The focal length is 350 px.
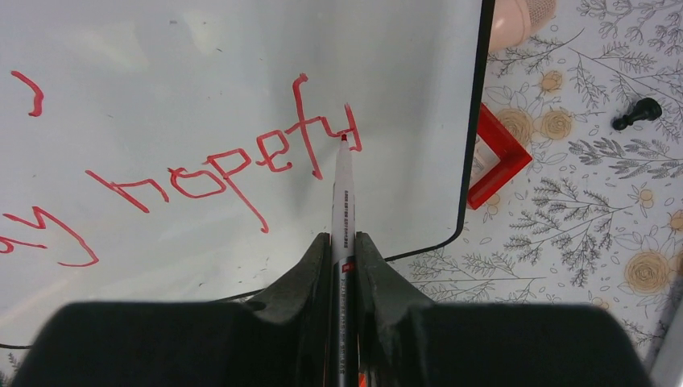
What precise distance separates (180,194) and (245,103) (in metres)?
0.08

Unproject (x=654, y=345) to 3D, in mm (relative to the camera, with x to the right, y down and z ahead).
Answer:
(287, 137, 319)

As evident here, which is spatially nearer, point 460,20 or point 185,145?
point 460,20

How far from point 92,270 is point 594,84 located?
1.441 ft

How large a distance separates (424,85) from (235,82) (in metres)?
0.09

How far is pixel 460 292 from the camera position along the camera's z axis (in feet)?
1.07

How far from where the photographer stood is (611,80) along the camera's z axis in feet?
1.02

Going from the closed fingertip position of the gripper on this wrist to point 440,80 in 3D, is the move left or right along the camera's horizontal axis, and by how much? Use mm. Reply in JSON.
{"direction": "right", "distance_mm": 49}

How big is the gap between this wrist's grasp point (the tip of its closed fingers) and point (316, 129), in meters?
0.07

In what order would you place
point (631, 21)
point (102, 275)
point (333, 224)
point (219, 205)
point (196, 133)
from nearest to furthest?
point (333, 224), point (196, 133), point (219, 205), point (102, 275), point (631, 21)

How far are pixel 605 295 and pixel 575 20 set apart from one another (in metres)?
0.25

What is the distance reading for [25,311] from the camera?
27.0 centimetres

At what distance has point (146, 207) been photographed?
20.7cm

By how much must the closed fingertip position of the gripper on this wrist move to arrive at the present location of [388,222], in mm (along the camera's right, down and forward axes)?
(34, 0, 115)

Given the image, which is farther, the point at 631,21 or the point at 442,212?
the point at 631,21

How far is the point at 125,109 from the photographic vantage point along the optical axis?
6.13 inches

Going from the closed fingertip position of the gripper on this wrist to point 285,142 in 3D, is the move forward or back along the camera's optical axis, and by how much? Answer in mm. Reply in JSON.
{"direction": "forward", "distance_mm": 37}

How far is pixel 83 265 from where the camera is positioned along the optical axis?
240 mm

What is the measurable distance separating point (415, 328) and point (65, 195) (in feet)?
0.72

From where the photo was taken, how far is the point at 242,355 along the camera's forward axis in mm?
37

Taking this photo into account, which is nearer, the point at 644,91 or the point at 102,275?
the point at 102,275

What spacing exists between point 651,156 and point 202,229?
15.17 inches

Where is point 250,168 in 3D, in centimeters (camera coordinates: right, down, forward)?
(-5.3, -1.6, 19.7)

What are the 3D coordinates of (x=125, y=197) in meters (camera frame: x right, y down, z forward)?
(-0.125, 0.000, 0.197)

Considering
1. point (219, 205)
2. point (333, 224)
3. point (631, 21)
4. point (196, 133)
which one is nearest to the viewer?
point (333, 224)

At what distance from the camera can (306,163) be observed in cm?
20.1

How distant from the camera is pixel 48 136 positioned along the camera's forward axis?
0.523ft
